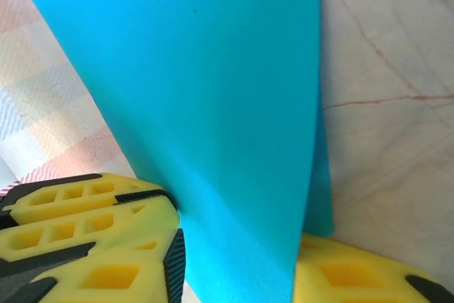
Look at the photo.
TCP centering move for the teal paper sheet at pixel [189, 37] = 9 millimeters left, then 60 millimeters up
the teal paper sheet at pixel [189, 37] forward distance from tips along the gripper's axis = 6 millimeters
